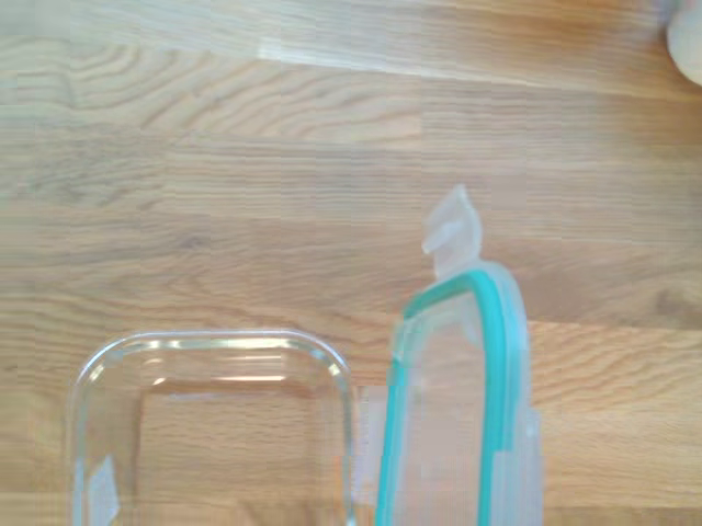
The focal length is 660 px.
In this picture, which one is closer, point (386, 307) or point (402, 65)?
point (386, 307)

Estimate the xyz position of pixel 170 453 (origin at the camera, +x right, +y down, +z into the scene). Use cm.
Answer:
(-9.7, 9.6, 33.9)

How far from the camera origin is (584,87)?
42.9 centimetres

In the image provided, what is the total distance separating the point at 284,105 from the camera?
394 mm

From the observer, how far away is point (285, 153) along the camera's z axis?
0.387 m

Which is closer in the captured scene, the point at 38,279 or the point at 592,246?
the point at 38,279

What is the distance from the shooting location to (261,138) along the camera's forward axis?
38.7cm

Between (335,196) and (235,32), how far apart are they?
0.389 feet

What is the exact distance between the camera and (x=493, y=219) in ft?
1.306

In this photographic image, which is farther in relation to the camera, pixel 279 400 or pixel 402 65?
pixel 402 65

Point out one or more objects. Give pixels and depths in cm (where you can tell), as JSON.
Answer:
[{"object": "empty food container", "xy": [210, 427], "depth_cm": 34.5}, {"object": "lid", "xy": [461, 395]}]

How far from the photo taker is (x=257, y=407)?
35.1cm

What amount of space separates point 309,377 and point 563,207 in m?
0.187

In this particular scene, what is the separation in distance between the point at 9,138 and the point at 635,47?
393 millimetres

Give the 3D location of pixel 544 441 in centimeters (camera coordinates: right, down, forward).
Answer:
(10.4, 9.8, 37.3)

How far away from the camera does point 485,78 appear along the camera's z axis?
0.419 metres

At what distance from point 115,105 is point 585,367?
310mm

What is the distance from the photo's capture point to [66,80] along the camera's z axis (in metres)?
0.377
